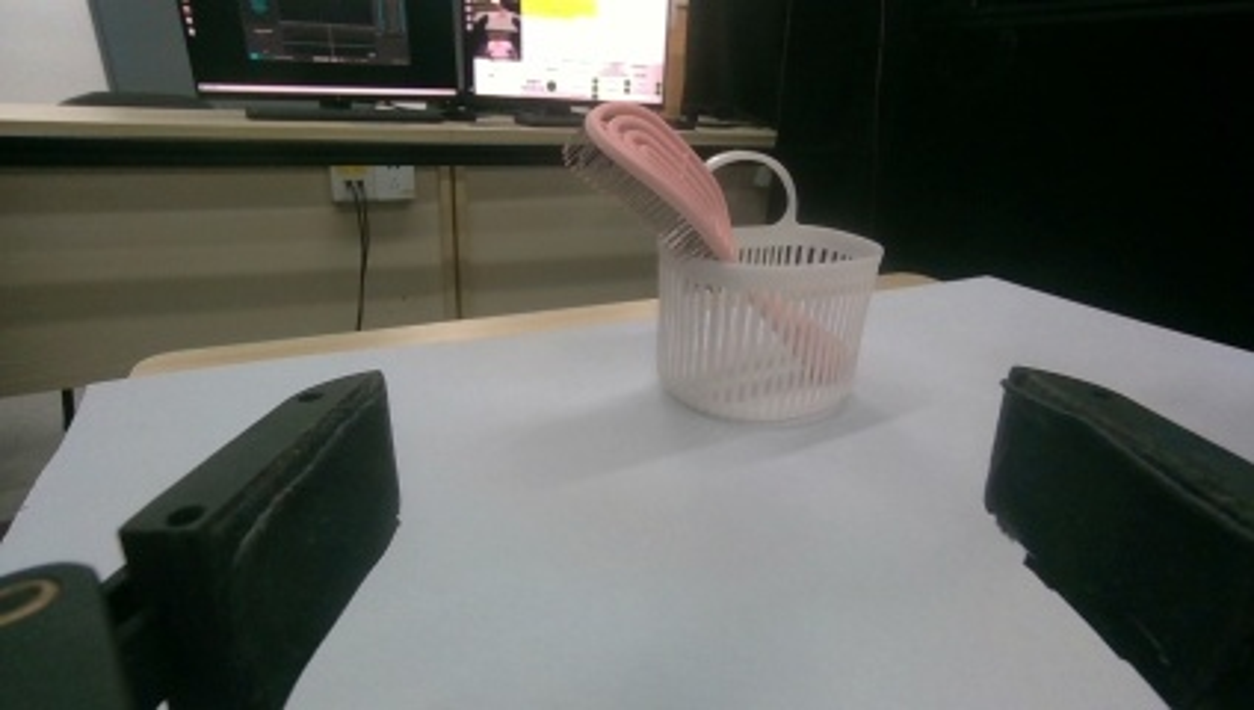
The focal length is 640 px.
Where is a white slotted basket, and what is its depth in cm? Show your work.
Location: (758, 315)
Edges: (660, 266), (864, 314)
Size in the image = sqrt((864 - 660)**2 + (314 - 266)**2) = 210 px
True size ~ 11.8 cm
Distance from the camera = focal length * true size / size in the image = 640 * 11.8 / 210 = 36.0 cm
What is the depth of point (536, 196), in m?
1.556
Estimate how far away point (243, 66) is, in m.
1.509
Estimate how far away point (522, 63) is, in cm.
175.1
